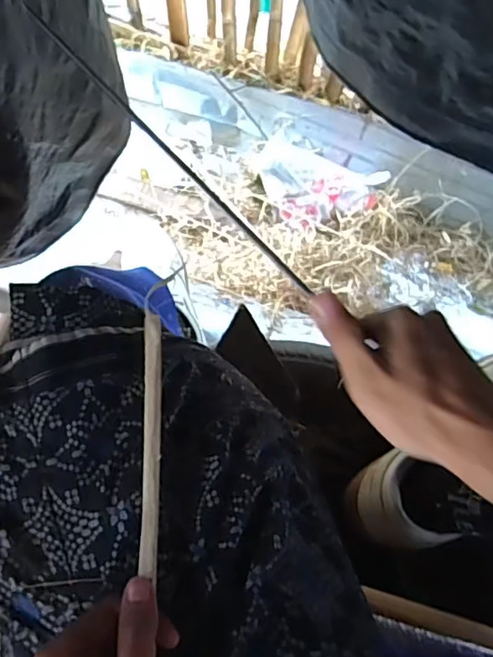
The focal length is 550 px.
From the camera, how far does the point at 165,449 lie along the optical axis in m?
0.348

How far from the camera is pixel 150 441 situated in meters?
0.337

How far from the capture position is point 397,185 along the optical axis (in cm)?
105.8

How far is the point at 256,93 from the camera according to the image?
1.034 meters

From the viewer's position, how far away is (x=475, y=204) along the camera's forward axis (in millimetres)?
1077

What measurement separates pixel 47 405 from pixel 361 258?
2.567ft

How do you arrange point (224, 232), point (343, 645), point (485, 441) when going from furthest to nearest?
point (224, 232) → point (343, 645) → point (485, 441)

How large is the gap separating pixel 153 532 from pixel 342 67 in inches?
19.60

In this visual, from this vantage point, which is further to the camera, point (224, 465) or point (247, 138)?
point (247, 138)

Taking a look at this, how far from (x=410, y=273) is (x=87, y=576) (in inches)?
35.06

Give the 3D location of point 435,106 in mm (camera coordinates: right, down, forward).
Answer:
(180, -214, 548)

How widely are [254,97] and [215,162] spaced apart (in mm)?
136

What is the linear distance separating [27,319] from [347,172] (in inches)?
30.79

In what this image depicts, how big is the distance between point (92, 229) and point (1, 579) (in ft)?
2.645

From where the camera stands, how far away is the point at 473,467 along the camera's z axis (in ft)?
0.949

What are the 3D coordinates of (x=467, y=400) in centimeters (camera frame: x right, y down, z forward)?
(11.5, 3.8, 30.2)

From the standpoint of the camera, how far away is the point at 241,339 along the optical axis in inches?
24.43

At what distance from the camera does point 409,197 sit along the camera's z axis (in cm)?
104.8

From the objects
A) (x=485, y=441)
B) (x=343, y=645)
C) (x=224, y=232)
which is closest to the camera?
(x=485, y=441)

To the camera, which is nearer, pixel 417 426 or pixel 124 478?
pixel 417 426

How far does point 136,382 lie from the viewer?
356mm

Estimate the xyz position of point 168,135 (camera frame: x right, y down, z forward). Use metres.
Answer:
(-0.154, -0.378, 1.075)

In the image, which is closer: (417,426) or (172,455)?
(417,426)
